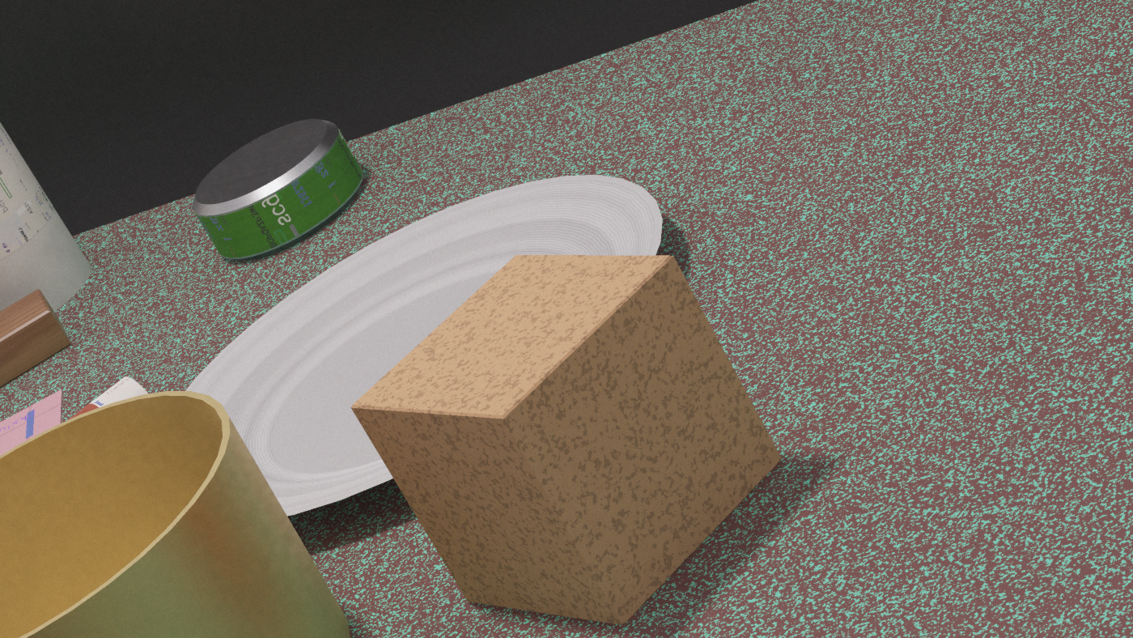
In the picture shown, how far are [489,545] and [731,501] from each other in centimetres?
8.7

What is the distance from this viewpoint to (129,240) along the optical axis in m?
1.61

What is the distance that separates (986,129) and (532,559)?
1.015ft

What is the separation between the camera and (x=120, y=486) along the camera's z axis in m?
1.15

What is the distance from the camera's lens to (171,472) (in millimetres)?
1143

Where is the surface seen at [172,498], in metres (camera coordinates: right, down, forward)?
(-0.153, 0.070, 1.151)

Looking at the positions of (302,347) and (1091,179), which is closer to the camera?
(1091,179)

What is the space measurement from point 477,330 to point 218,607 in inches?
5.23

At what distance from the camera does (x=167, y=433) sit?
44.55 inches

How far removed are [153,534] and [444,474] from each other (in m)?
0.18

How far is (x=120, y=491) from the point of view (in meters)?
1.15

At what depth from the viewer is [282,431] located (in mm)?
1280

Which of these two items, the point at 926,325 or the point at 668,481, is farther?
the point at 926,325

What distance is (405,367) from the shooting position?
1.05 m

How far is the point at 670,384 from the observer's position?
1.02 metres

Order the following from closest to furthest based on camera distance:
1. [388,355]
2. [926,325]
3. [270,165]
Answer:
[926,325] → [388,355] → [270,165]

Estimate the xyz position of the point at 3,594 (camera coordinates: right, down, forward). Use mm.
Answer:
(-220, 108, 1154)
